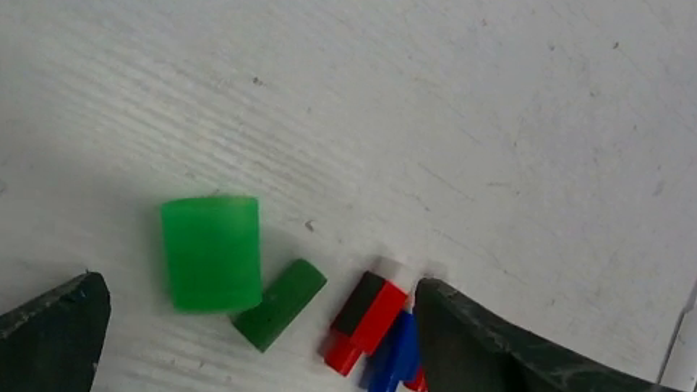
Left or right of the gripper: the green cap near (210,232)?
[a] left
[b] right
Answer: a
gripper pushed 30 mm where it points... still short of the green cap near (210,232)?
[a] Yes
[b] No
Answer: b
